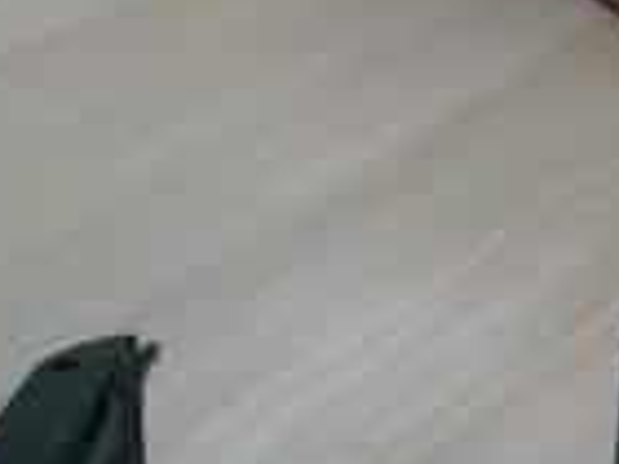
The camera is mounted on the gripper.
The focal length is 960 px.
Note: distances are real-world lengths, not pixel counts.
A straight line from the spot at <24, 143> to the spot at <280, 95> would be 0.06 meters long.
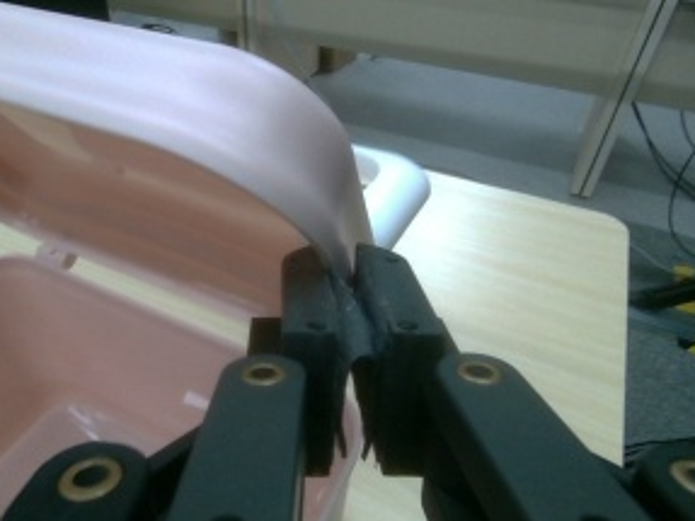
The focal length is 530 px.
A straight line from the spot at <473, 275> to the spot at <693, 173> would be 1.62 meters long.
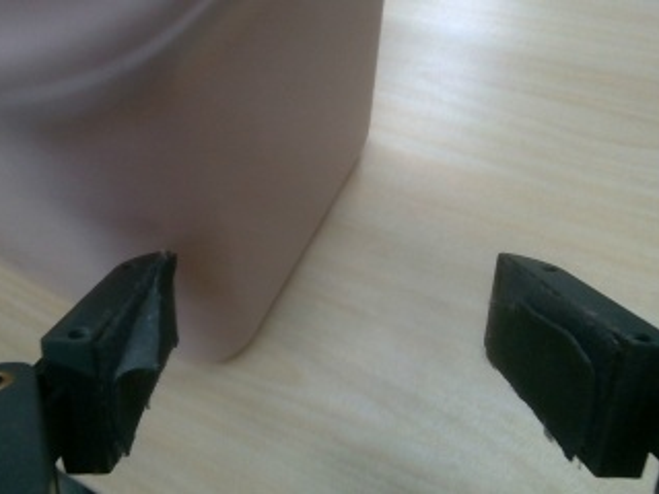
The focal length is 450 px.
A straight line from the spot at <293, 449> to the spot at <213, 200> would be 0.09 meters long.
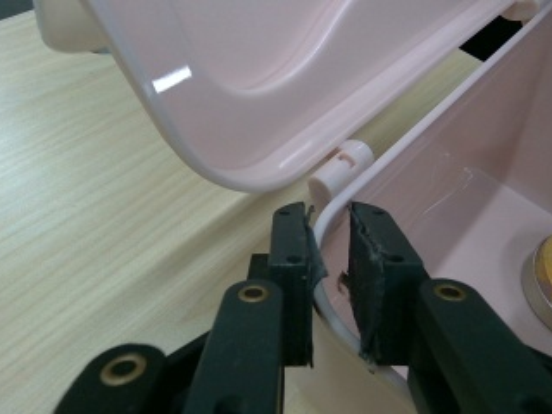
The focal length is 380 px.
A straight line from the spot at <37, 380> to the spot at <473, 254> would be 0.25 meters long.
